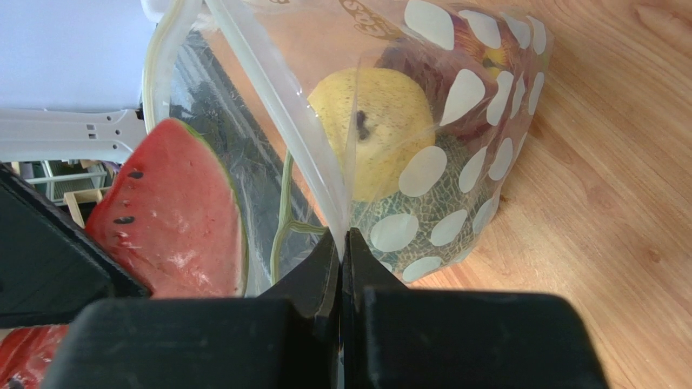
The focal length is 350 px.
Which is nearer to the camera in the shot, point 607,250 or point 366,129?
point 366,129

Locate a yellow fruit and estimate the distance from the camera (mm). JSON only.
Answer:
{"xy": [381, 130], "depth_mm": 154}

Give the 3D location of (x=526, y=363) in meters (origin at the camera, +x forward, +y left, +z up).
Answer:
(0.030, -0.016, -0.015)

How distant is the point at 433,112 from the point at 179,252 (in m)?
0.131

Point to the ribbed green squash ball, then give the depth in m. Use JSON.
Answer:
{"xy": [422, 219], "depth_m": 0.187}

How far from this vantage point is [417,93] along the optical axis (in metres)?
0.165

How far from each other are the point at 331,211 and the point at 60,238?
0.084 meters

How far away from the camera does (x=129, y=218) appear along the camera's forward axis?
0.134 m

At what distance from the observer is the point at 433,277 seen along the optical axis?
36.4 cm

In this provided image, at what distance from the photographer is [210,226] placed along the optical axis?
14.8cm

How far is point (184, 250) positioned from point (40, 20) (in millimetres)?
694

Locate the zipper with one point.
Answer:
(275, 106)

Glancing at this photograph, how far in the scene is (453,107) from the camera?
175mm

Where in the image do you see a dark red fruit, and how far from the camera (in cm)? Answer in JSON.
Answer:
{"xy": [422, 65], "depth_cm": 17.2}

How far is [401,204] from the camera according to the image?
17.2 cm

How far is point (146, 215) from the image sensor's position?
0.138 meters

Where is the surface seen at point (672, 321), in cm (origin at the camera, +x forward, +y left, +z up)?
(24.0, -23.0, -8.9)

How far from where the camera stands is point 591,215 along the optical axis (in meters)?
0.262

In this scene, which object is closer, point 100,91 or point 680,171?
point 680,171

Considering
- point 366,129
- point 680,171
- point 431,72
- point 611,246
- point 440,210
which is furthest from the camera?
point 611,246

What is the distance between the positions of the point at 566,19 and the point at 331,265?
269 mm
